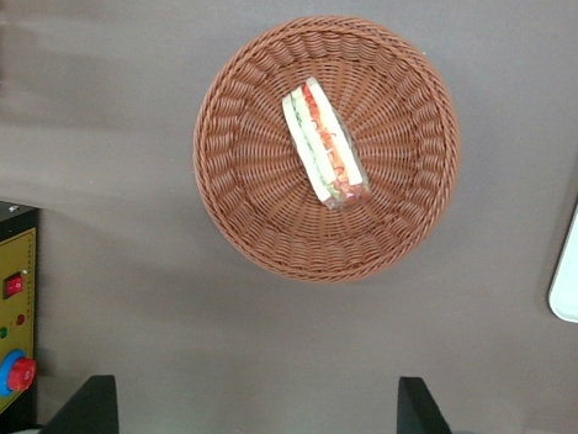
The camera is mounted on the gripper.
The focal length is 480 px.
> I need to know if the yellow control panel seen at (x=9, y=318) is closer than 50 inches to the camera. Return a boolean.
True
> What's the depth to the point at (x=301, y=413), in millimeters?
About 669 millimeters.
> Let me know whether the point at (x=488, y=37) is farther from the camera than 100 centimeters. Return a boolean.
False
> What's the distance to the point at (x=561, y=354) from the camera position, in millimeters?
About 625 millimeters.
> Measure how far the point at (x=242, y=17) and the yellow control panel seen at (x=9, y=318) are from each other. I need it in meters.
About 0.457 meters.
